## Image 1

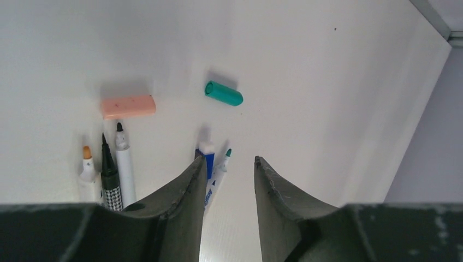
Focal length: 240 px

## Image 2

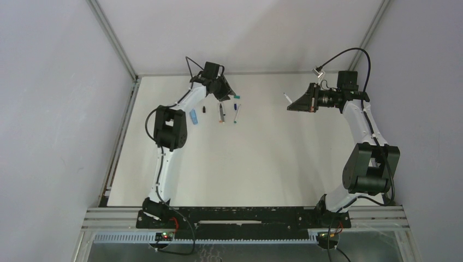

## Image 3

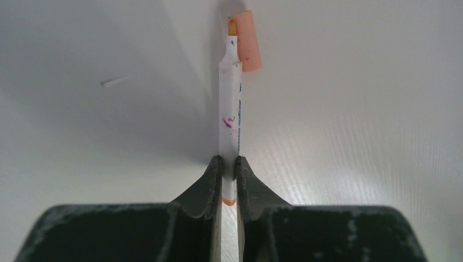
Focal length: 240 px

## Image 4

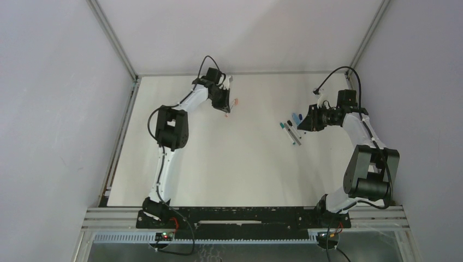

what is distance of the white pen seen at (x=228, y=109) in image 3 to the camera 12.9 centimetres.
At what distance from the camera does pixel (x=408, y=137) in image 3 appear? 20.6 centimetres.
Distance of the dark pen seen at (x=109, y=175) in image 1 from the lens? 14.9 centimetres.
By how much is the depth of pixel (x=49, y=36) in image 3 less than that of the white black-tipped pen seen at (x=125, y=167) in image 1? 5.6 centimetres.
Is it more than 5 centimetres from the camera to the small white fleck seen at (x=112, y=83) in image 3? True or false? True.
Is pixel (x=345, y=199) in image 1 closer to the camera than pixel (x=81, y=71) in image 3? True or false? False.
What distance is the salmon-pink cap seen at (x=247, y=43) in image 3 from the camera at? 12.1 centimetres.
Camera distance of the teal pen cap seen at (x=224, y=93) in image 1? 17.9 centimetres.
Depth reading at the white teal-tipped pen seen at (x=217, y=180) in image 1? 21.3 centimetres.
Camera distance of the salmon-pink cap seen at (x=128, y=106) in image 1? 14.1 centimetres.
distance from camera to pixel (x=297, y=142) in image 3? 16.4 centimetres.
